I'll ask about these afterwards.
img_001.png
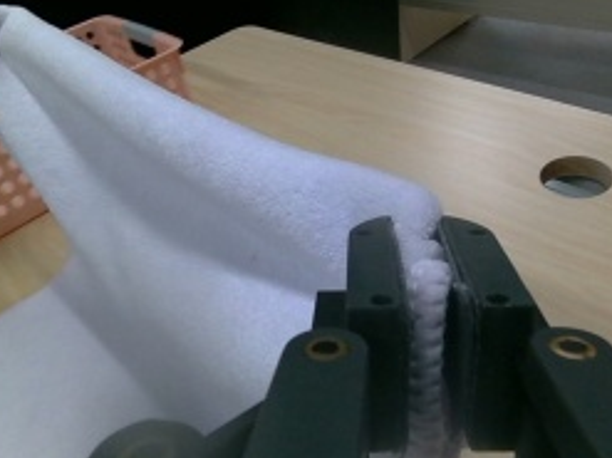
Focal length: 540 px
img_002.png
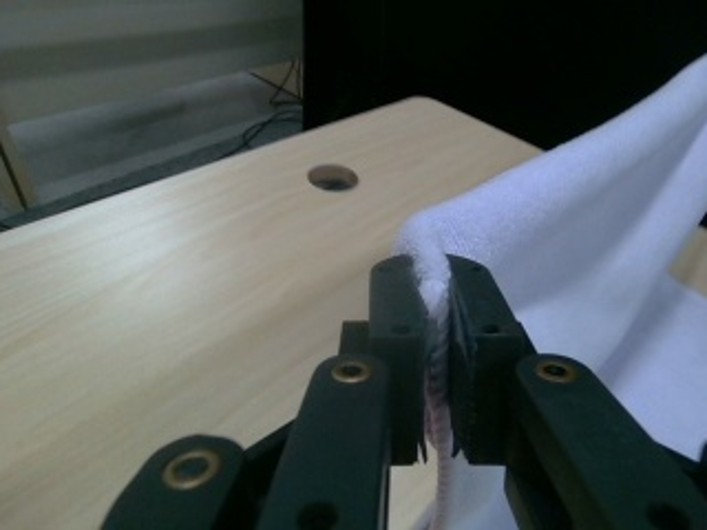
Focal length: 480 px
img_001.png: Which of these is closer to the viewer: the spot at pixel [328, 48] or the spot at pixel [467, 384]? spot at pixel [467, 384]
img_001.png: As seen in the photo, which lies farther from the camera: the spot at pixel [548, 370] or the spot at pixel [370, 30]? spot at pixel [370, 30]
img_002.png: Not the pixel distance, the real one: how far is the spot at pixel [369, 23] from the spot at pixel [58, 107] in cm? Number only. 84.3
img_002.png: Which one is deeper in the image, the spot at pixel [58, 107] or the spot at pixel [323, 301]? spot at pixel [58, 107]
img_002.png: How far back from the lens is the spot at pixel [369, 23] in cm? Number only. 114.4
